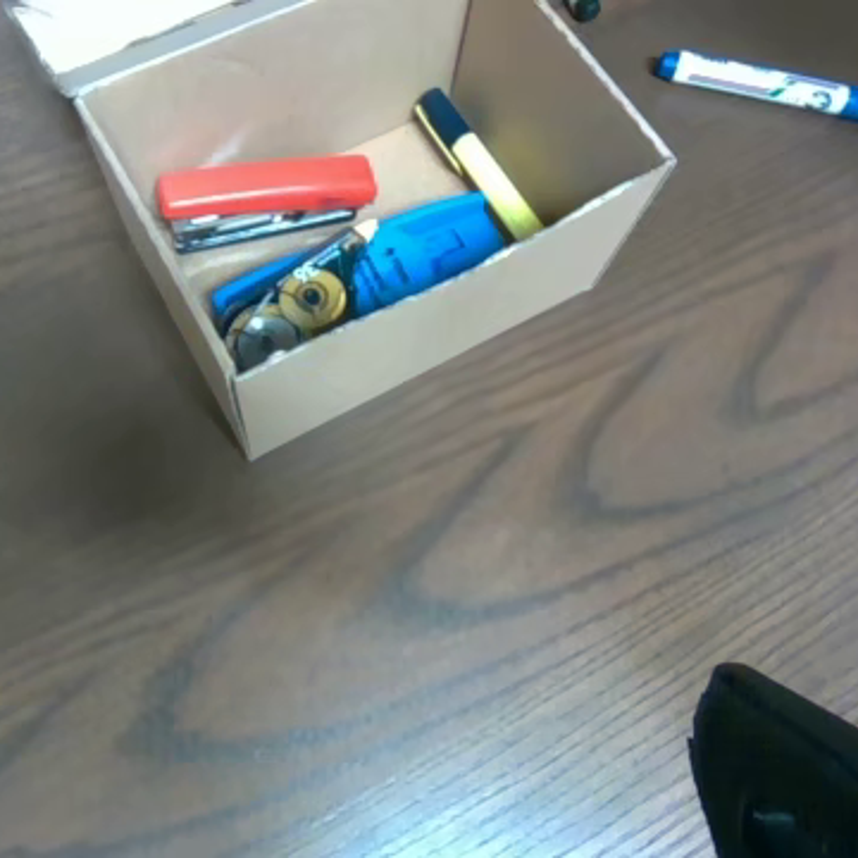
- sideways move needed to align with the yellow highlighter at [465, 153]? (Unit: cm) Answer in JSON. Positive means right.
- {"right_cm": 6.6}
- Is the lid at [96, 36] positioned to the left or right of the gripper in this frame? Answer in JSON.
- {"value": "left"}
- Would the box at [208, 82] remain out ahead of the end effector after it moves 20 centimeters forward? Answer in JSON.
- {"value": true}
